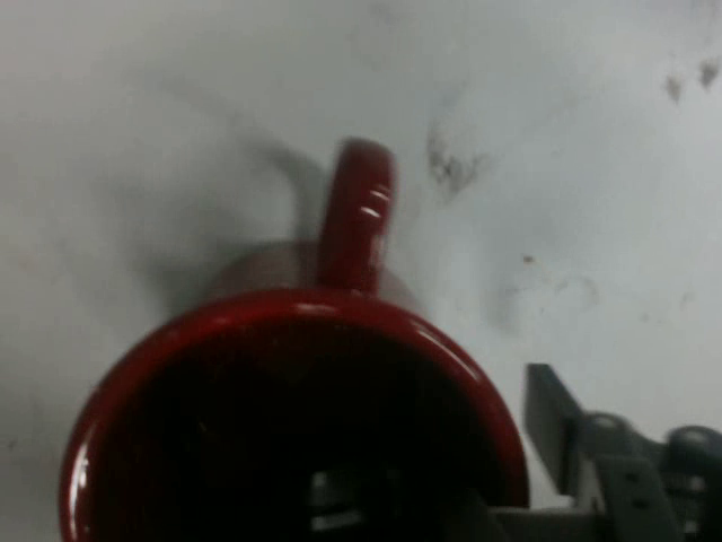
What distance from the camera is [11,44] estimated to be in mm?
191

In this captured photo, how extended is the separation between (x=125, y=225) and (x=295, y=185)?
0.170 feet

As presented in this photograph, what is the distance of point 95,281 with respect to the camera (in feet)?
0.686

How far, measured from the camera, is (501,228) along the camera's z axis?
0.214 meters

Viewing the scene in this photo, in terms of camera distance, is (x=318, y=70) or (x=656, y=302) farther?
(x=656, y=302)

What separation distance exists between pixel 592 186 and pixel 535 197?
0.059ft

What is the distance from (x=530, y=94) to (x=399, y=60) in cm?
4.1

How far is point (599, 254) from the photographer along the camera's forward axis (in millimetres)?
218

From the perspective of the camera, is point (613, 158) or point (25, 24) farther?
point (613, 158)

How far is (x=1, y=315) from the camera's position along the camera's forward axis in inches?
8.26

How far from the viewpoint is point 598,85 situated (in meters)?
0.205

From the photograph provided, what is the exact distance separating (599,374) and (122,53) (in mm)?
178

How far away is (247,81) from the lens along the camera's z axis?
0.198m

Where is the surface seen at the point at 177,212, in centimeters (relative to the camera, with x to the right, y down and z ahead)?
(-5.5, -1.7, 20.6)

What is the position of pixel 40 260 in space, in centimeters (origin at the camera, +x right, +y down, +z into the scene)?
(-9.6, -0.3, 20.7)

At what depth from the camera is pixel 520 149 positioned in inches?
8.20

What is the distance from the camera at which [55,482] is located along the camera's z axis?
22.5 cm

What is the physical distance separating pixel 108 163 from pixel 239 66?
4.8 centimetres

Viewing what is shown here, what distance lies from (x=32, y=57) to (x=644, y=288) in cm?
19.7

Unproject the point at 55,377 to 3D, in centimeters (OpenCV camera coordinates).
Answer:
(-9.6, 3.4, 21.6)
